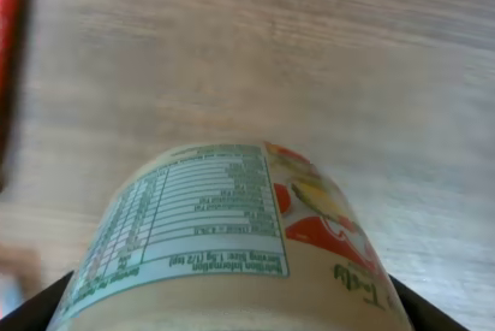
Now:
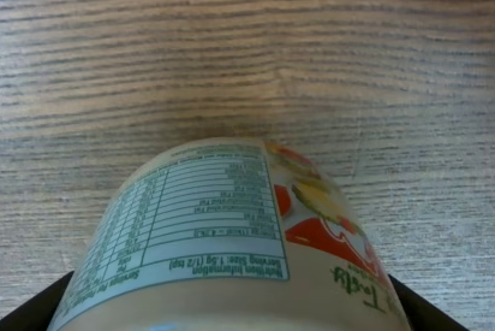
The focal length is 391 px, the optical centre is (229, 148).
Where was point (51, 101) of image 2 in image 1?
out of view
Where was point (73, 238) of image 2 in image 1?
[385, 75]
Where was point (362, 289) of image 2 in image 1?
on the gripper
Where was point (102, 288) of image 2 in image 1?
on the gripper
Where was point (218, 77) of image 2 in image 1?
out of view
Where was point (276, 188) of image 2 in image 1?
on the gripper
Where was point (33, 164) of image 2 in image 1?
[386, 2]
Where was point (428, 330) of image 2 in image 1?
on the gripper
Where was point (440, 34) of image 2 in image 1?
out of view
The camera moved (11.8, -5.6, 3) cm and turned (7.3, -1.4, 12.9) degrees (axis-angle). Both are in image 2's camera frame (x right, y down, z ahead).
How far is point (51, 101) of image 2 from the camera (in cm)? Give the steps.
Match in image 1: out of view, so can't triangulate
Depth by eye ≈ 12.3 cm
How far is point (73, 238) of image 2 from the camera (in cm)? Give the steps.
Match in image 1: (385, 75)
Lens distortion: small
With the camera's turn undone = (385, 75) rotated by (-7.3, 1.4, -12.9) degrees = (378, 91)
Disparity in x = 378 - 73 = 305 px
Pixels from centre = 378 - 229 = 149 px
Depth = (focal length × move right - pixels from centre × move ahead) / disparity = (391 × 11.8 - 149 × 3) / 305 = (4613.8 - 447) / 305 = 4166.8 / 305 = 13.7 cm
